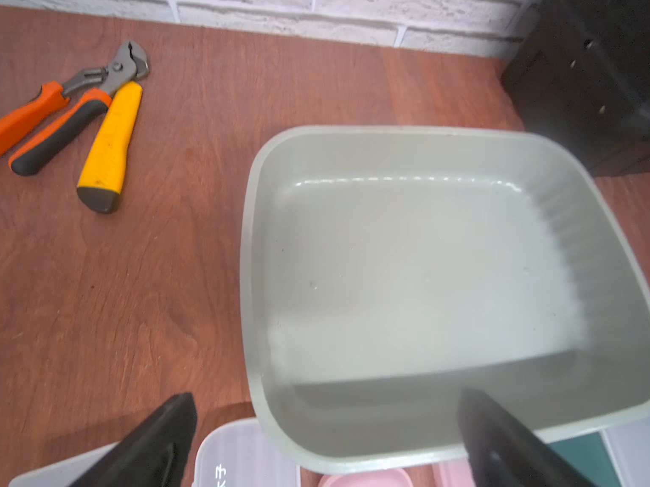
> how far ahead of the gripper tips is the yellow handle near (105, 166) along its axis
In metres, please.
The yellow handle near (105, 166) is 0.211 m ahead.
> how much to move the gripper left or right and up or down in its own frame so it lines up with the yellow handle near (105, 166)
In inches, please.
The gripper should go 8.5 in to the left and 0.9 in up.
